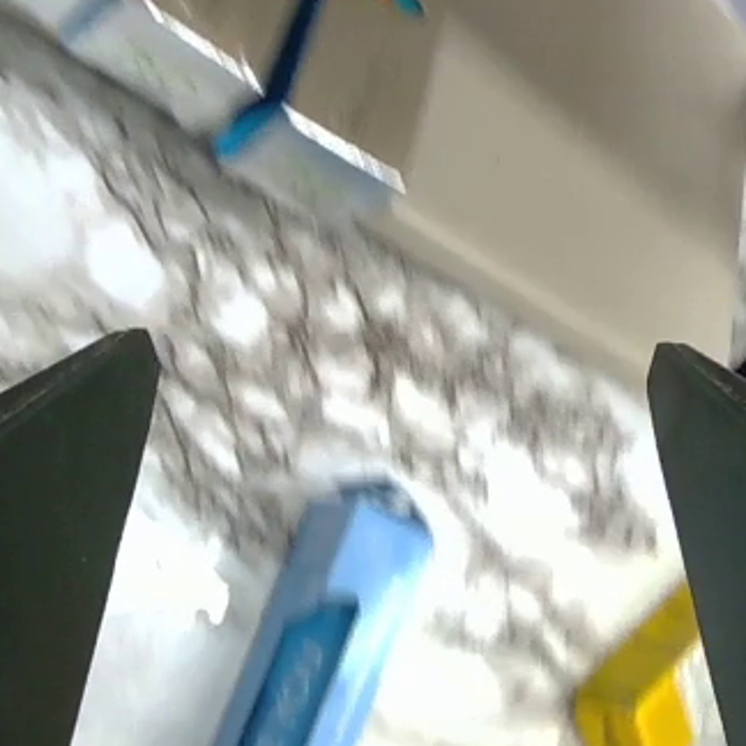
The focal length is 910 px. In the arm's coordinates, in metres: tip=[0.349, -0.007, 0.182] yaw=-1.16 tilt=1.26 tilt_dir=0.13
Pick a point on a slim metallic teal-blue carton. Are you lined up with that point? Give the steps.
Slim metallic teal-blue carton: at (344, 597)
Spot straight below the gripper: (48, 432)
Offset right in the image ≈ 0.085 m
Offset up in the image ≈ -0.049 m
Image right, in the arm's axes = (cos(yaw), sin(yaw)) = (cos(-1.16), sin(-1.16)) = (0.399, -0.917)
Image up, in the arm's axes = (-sin(yaw), cos(yaw)) = (0.917, 0.399)
Move = offset right · image right + offset up · image up = 0.085 · (0.399, -0.917) + (-0.049) · (0.917, 0.399) = (-0.011, -0.097) m
Target = tip + move = (0.349, -0.007) + (-0.011, -0.097) = (0.338, -0.104) m
Length of the move = √((-0.011)² + (-0.097)²) = 0.098 m
Lined up (within 0.02 m)? 0.098 ≥ 0.02, so no
